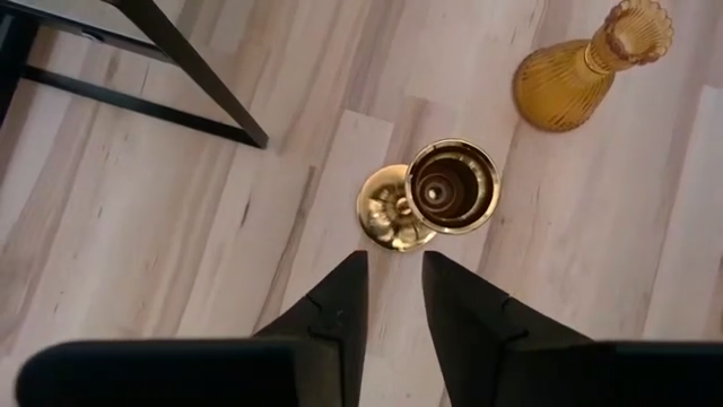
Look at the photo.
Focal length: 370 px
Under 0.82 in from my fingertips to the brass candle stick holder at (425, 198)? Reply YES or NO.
NO
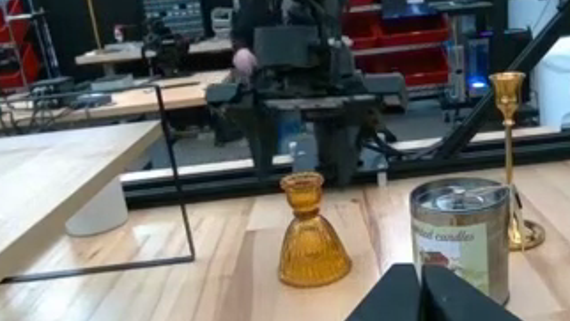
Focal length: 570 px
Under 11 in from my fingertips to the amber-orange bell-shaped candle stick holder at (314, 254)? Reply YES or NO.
NO
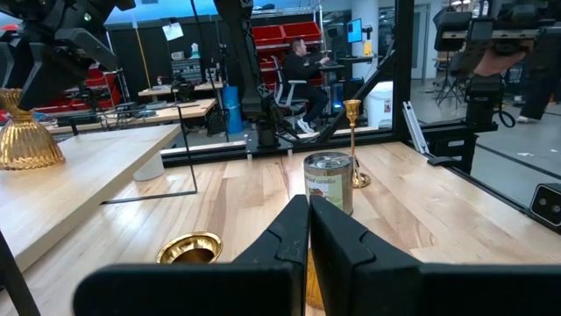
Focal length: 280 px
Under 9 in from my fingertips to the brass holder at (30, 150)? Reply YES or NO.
NO
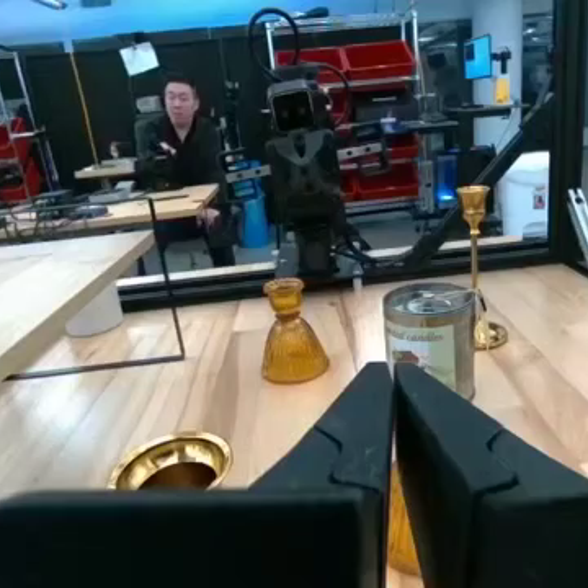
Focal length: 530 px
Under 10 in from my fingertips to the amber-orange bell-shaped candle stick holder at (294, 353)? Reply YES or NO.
NO
